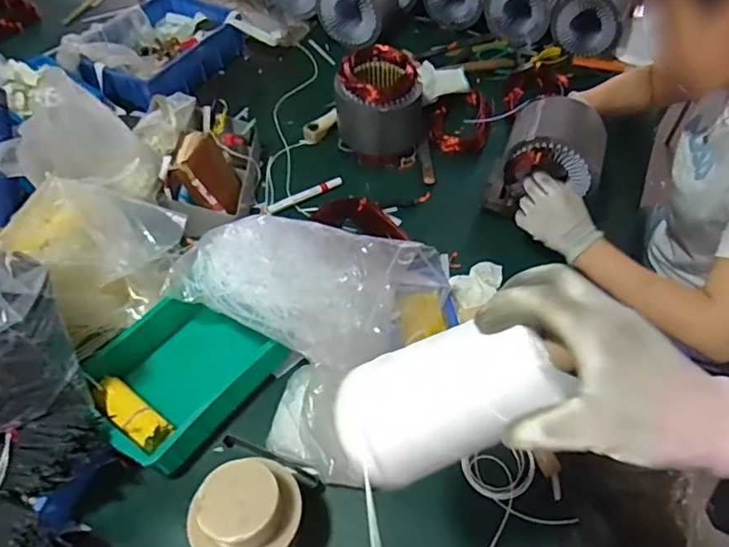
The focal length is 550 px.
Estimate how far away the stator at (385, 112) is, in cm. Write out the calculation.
Opposite edges: (379, 44), (379, 165)
Physical size ≈ 22.7 cm
Size in pixels = 165 - 44 = 121 px
Depth = focal length · physical size / size in pixels = 550 · 22.7 / 121 = 103.2 cm
